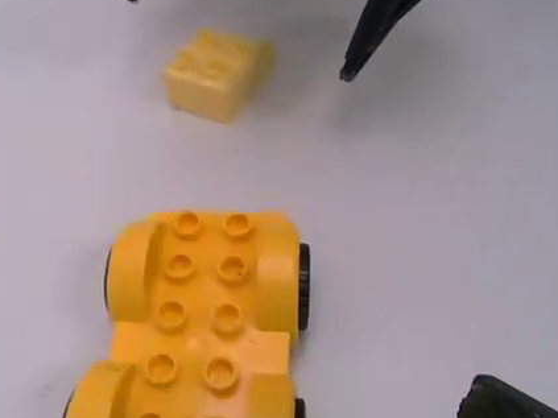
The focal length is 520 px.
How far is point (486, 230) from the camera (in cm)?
17.9
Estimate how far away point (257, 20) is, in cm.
27.2
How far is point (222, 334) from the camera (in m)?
0.144
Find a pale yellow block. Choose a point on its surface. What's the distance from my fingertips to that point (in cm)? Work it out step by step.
Where the fingertips would meet: pixel (210, 404), depth ≈ 9.5 cm
Pale yellow block: pixel (218, 70), depth ≈ 21.7 cm
Ahead = object depth - fingertip depth = 21.7 - 9.5 = 12.2 cm
Right of the fingertips ≈ 0.4 cm
Down from the fingertips ≈ -9.6 cm
Straight-line distance = sqrt(ahead^2 + right^2 + down^2) = sqrt(12.2^2 + 0.4^2 + (-9.6)^2) = 15.5 cm
